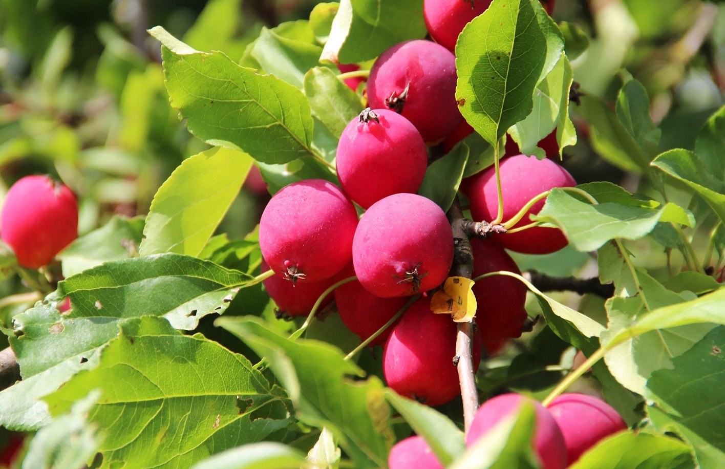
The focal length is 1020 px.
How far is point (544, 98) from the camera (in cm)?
25.8
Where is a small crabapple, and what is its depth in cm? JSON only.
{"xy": [425, 355], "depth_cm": 23.7}
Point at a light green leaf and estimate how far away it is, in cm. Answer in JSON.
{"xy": [155, 282], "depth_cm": 26.2}
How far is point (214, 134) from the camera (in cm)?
26.2
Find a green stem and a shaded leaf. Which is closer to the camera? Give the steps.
Green stem: at (498, 184), depth ≈ 25.1 cm
Shaded leaf: at (194, 202), depth ≈ 28.7 cm
Compare the depths: 25.1 < 28.7
Closer: green stem
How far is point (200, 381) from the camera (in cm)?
24.4
